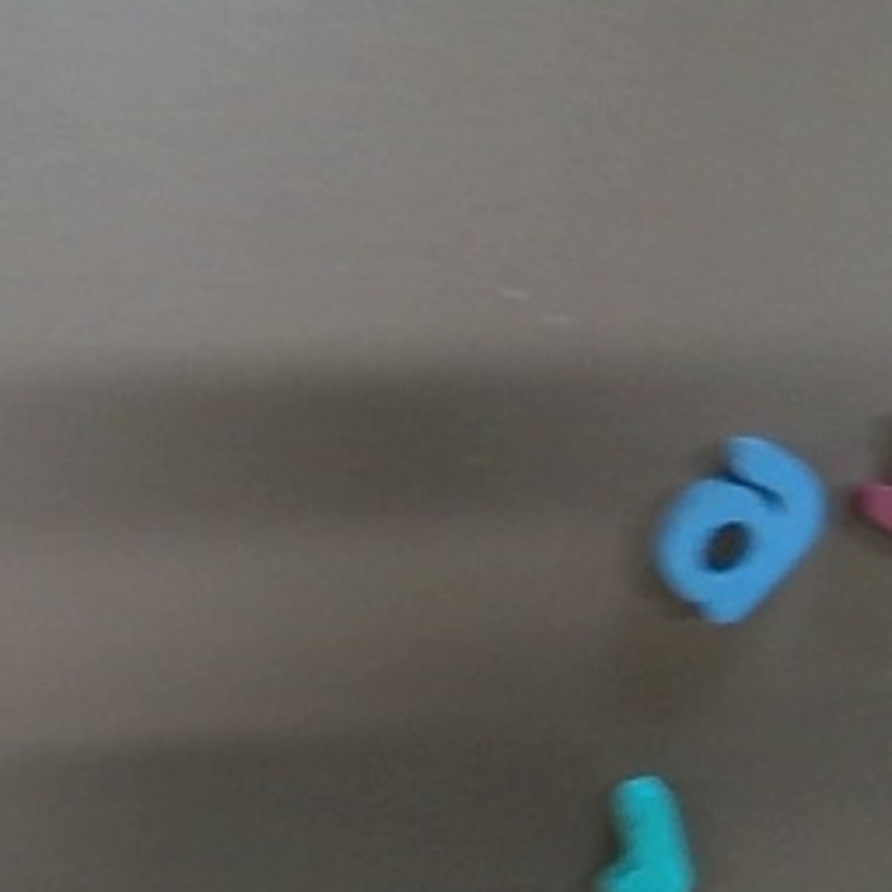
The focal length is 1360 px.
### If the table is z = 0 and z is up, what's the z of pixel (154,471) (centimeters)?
0.0 centimetres

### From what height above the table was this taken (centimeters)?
25.4 centimetres

